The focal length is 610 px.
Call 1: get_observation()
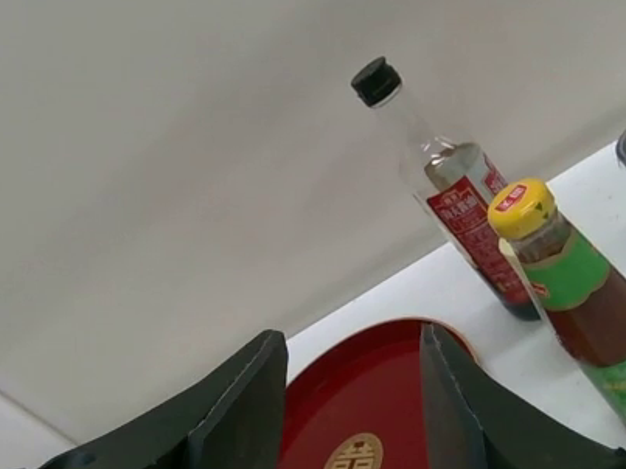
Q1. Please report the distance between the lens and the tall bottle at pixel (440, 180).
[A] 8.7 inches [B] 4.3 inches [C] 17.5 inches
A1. [C] 17.5 inches

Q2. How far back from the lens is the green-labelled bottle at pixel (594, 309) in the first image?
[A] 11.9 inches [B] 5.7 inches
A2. [A] 11.9 inches

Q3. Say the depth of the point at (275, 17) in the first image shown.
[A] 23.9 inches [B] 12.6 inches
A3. [A] 23.9 inches

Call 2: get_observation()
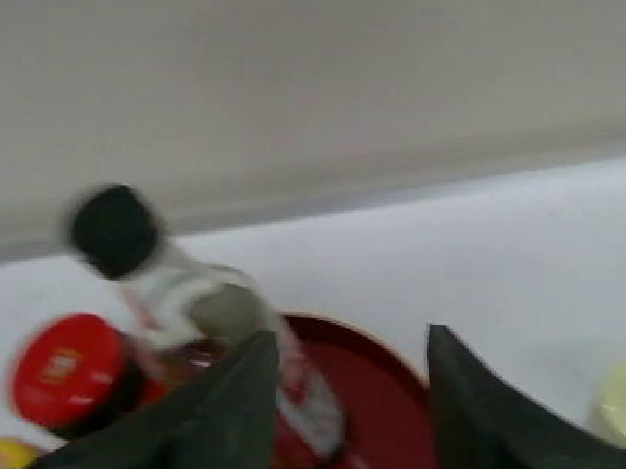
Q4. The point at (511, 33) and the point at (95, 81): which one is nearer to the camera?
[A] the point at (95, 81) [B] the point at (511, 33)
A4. [B] the point at (511, 33)

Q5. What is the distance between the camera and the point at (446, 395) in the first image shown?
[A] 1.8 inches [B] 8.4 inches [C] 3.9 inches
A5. [C] 3.9 inches

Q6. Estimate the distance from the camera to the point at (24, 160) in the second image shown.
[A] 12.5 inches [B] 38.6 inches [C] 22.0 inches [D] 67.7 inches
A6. [C] 22.0 inches

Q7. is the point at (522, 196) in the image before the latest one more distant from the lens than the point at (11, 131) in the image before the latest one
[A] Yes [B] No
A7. [B] No

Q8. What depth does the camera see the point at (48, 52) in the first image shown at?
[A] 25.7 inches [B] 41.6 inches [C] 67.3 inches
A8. [A] 25.7 inches

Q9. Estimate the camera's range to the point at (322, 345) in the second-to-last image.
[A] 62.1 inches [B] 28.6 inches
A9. [B] 28.6 inches

